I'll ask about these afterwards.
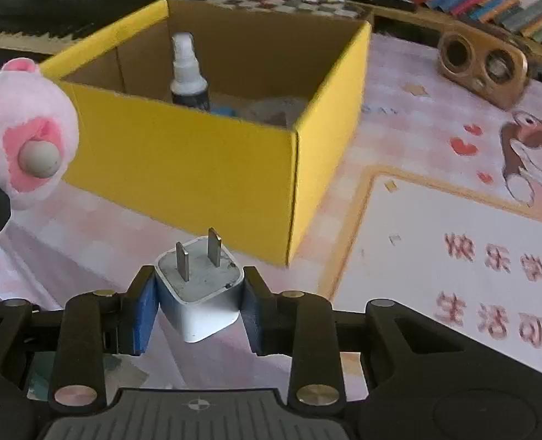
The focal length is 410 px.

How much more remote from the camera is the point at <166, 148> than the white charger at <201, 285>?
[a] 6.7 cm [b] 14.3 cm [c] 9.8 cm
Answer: b
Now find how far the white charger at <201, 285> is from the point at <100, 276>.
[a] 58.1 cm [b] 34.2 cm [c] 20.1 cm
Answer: c
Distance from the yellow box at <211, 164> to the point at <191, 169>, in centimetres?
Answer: 1.8 cm
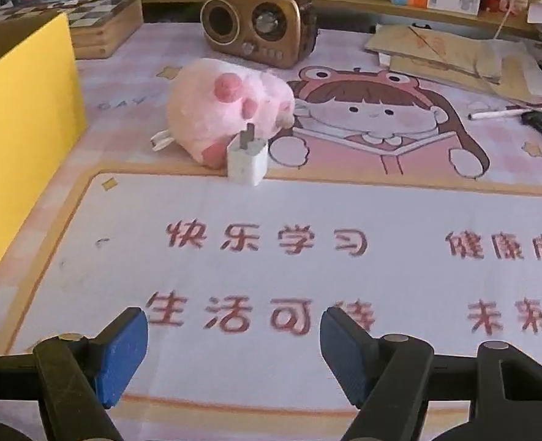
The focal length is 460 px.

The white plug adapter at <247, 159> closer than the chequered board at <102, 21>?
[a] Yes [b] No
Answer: a
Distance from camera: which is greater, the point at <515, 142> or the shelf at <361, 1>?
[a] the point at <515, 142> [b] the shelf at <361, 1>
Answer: b
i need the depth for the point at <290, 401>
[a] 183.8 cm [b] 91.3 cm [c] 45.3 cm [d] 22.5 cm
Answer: d
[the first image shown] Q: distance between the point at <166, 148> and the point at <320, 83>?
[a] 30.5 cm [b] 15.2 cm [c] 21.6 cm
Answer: c
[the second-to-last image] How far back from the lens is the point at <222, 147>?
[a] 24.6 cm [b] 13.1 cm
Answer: a
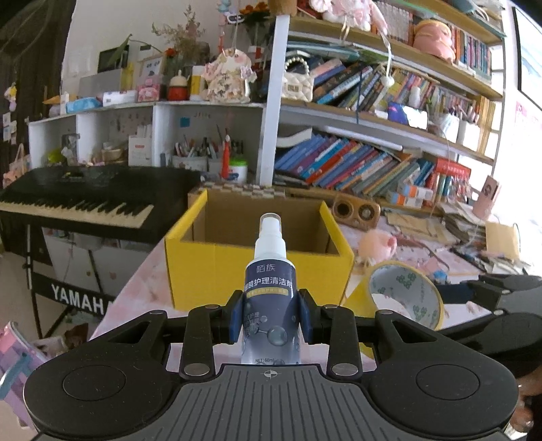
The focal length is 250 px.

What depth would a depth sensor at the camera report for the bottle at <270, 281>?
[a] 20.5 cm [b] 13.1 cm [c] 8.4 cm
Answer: b
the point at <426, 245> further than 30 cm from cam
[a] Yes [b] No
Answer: a
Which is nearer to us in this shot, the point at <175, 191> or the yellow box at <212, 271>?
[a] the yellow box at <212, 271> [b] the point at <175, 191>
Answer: a
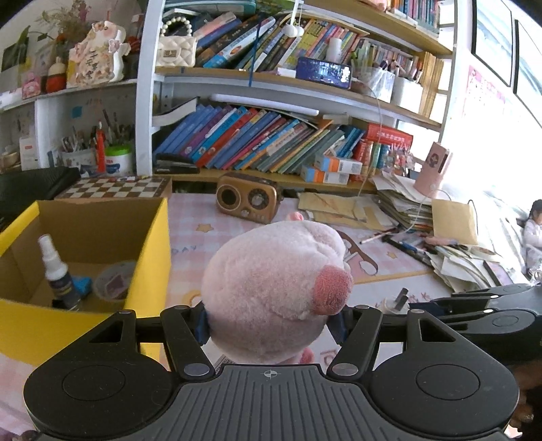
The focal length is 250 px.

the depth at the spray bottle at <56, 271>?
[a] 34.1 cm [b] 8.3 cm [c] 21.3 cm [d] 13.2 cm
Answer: c
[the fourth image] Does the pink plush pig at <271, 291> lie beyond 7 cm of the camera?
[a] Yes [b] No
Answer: a
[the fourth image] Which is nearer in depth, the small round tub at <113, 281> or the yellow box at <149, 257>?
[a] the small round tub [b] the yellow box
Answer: b
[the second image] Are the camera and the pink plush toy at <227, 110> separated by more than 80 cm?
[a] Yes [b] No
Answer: b
